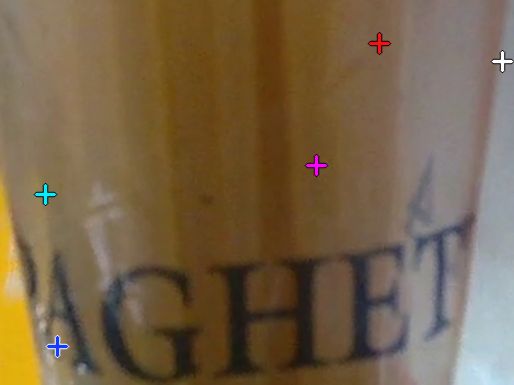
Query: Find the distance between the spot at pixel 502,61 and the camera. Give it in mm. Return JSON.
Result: {"value_mm": 218}
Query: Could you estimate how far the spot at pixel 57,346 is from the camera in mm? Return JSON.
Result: {"value_mm": 55}
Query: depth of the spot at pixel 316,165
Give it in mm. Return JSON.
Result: {"value_mm": 51}
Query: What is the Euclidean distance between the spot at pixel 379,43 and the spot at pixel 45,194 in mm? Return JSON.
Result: {"value_mm": 28}
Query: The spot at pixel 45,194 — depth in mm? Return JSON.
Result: {"value_mm": 52}
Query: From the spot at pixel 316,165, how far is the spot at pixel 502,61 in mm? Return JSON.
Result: {"value_mm": 188}
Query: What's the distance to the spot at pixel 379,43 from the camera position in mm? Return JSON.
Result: {"value_mm": 52}
